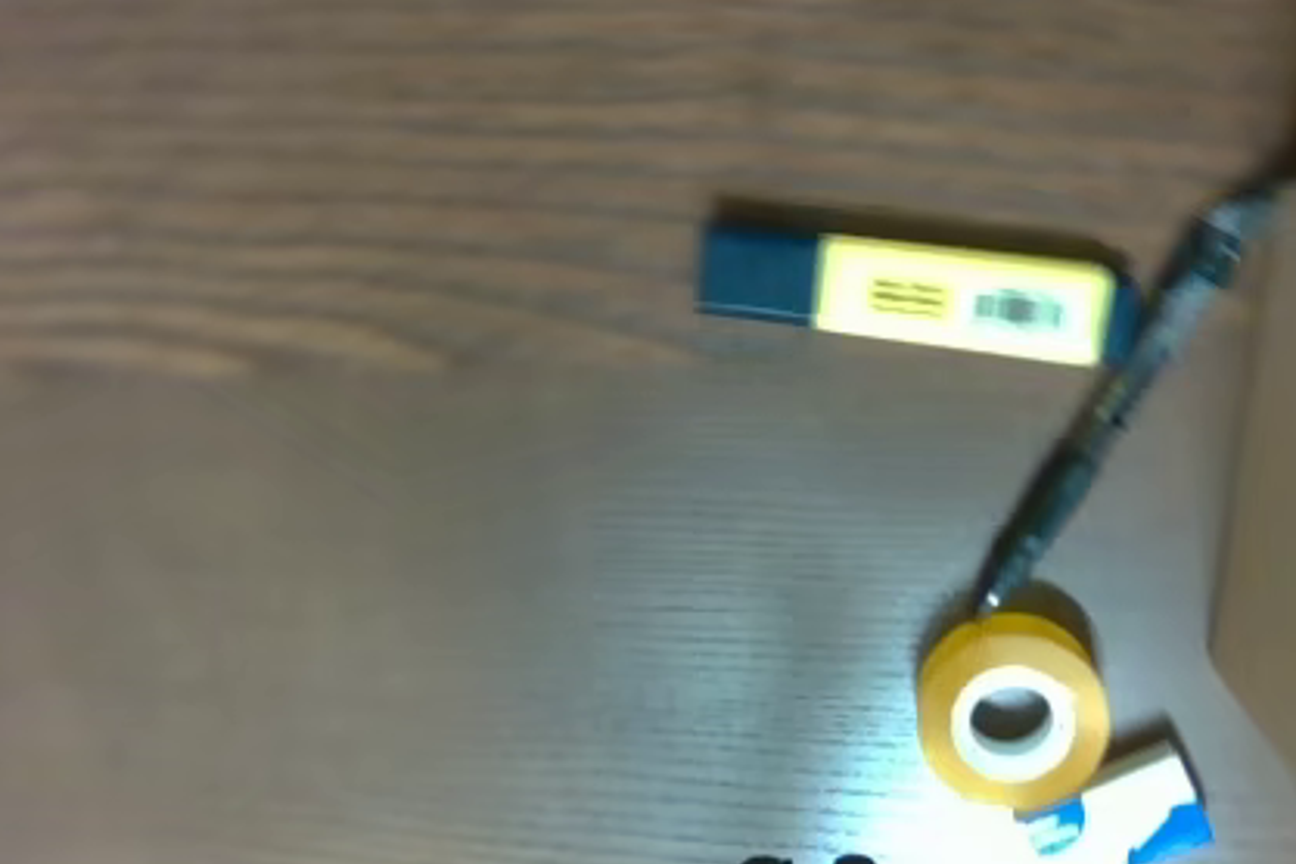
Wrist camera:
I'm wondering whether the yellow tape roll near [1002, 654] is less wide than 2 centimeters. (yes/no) no
